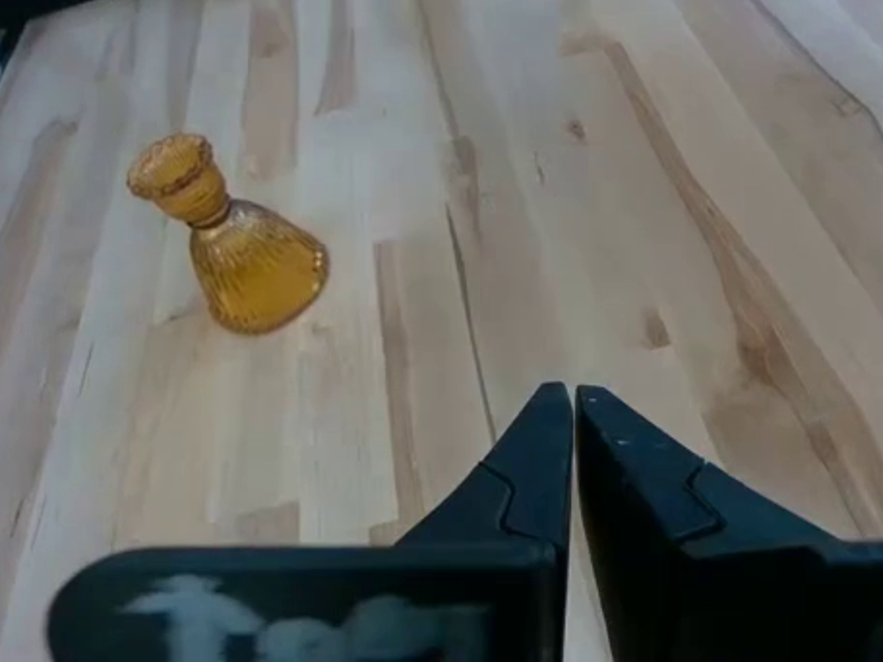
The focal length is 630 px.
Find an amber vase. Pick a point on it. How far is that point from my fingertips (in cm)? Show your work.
Where the fingertips would meet: at (584, 422), depth ≈ 10.9 cm
Amber vase: at (258, 258), depth ≈ 31.3 cm
Forward = object depth - fingertip depth = 31.3 - 10.9 = 20.4 cm
Right of the fingertips ≈ -14.2 cm
Down from the fingertips ≈ -4.6 cm
Total distance = √(forward² + right² + down²) = √(20.4² + (-14.2)² + (-4.6)²) = 25.3 cm
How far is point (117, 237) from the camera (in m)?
0.394
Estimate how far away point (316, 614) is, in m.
0.034
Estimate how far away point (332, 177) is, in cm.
38.6
